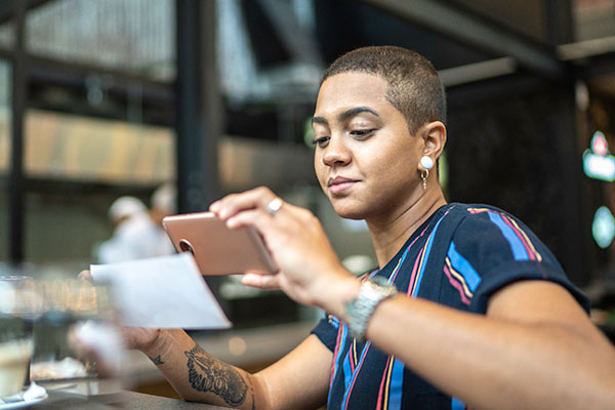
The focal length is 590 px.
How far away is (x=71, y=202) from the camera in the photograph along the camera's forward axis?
479 cm

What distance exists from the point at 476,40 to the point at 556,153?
174 cm

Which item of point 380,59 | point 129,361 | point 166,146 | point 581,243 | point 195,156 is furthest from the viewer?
point 166,146

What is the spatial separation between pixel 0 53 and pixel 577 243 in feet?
13.4

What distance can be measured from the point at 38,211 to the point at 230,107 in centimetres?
217

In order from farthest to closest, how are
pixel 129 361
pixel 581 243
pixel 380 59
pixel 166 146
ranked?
pixel 166 146, pixel 581 243, pixel 380 59, pixel 129 361

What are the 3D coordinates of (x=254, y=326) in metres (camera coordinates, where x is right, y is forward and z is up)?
(-0.50, 5.62, -1.15)

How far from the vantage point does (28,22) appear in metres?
3.32

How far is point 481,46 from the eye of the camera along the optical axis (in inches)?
134

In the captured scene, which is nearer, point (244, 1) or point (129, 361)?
point (129, 361)

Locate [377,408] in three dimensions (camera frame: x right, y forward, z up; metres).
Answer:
(0.11, 0.91, -0.31)

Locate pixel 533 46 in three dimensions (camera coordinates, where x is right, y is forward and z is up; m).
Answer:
(1.50, 3.94, 1.05)

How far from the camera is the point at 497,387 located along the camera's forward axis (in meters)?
0.62

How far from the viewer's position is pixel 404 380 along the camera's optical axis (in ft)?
2.93

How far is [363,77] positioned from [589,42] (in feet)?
13.1

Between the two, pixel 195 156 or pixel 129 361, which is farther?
pixel 195 156

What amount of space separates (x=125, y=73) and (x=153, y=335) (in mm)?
3110

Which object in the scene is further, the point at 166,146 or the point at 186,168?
the point at 166,146

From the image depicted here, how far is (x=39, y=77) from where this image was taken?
376 cm

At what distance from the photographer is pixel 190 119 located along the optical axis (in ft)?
10.2

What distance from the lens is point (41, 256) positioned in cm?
429

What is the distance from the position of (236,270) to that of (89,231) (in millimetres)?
4373

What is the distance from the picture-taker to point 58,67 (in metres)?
3.47
